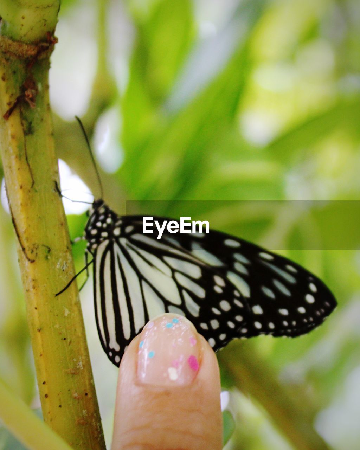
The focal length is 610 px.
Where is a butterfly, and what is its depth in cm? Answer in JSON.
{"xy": [194, 284], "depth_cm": 10.8}
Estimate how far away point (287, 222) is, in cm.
12.3
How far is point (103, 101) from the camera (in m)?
0.118
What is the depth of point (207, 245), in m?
0.111
